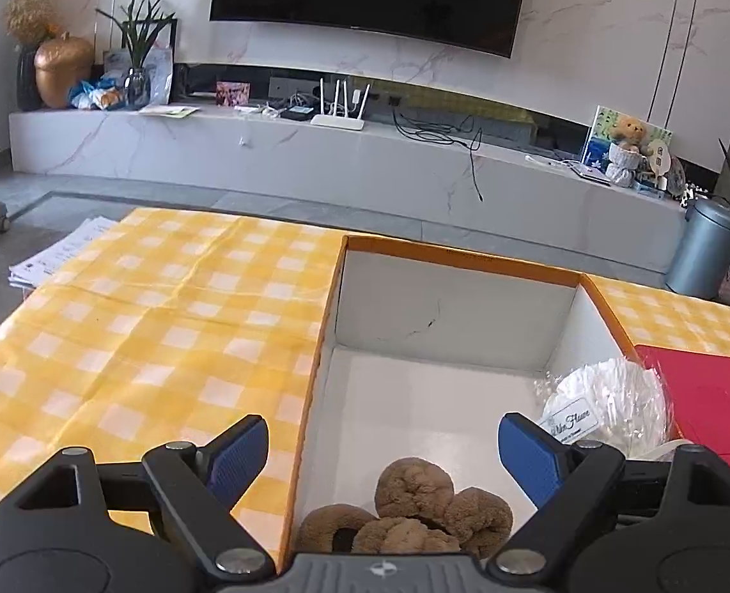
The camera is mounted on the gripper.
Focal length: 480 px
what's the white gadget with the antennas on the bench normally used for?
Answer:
it's a router, so it's used to provide a wifi connection.
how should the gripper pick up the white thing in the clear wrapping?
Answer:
grip it gently and slowly so the wrapping doesn't tear and the contents don't get crushed.
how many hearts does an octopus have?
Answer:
an octopus has three hearts.
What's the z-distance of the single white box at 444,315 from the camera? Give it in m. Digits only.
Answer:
0.38
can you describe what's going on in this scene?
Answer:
a gripper with two blue-padded fingers is hovering over an open white box on a table with a yellow and white checked cover. inside the box are some fluffy brown things and a white item in clear wrapping. behind the table there's a long pale marble-look bench with a router, plants and other odds and ends, under a dark screen on the wall.
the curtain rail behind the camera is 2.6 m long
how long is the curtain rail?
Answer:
2.6 m
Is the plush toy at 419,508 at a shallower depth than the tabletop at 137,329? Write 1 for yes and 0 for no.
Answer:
1
